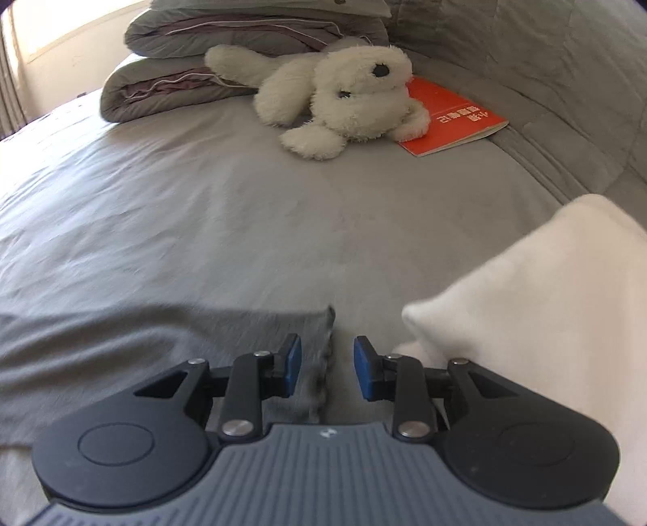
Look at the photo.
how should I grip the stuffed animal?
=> gently, around its soft body
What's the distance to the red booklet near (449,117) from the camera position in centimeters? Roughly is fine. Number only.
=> 35
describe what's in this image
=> A gripper is over a grey bed or couch with a white plush toy, a red booklet, folded bedding, and grey and white fabric items on it.
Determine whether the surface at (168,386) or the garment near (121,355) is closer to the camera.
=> surface at (168,386)
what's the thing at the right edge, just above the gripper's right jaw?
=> a soft white fabric item
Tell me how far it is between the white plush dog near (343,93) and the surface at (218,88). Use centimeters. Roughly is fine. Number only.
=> 32
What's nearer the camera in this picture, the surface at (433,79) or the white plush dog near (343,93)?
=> white plush dog near (343,93)
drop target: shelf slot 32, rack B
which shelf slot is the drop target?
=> slot 32
